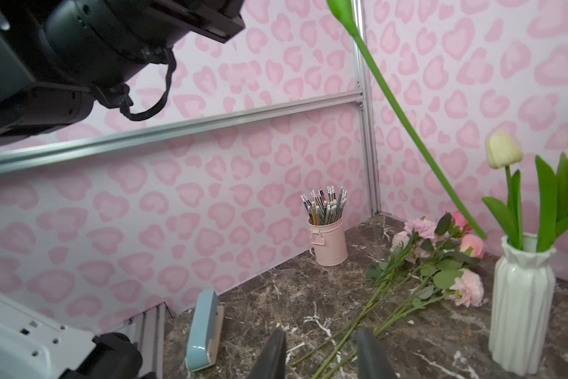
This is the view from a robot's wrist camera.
What is the separation between the fingertips and the white ribbed vase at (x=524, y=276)?
=> approximately 317 millimetres
